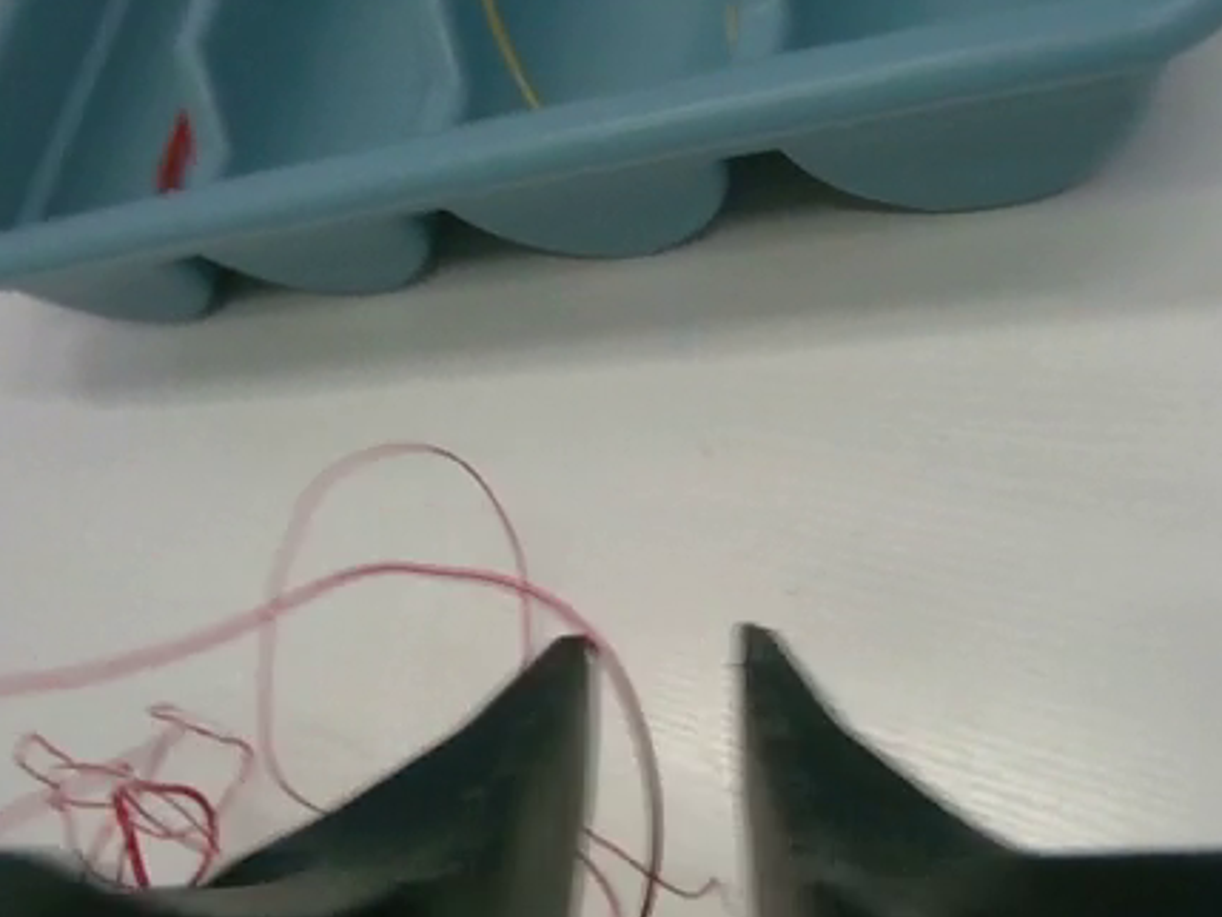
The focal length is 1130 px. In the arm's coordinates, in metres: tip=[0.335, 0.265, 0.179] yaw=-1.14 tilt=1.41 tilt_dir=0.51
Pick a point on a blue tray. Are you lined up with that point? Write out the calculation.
Blue tray: at (237, 21)
Spot straight below the gripper: (978, 874)
Error right in the picture: about -0.228 m
Error up in the picture: about 0.338 m
Picture right, in the arm's axes = (cos(yaw), sin(yaw)) = (cos(-1.14), sin(-1.14)) = (0.418, -0.909)
Picture up, in the arm's axes = (-sin(yaw), cos(yaw)) = (0.909, 0.418)
Move = error right * picture right + error up * picture up = -0.228 * (0.418, -0.909) + 0.338 * (0.909, 0.418) = (0.212, 0.349) m
New position = tip + move = (0.335, 0.265) + (0.212, 0.349) = (0.547, 0.614) m
Length of the move = sqrt(0.212^2 + 0.349^2) = 0.408 m
Lined up (within 0.02 m)? 0.408 >= 0.02, so no
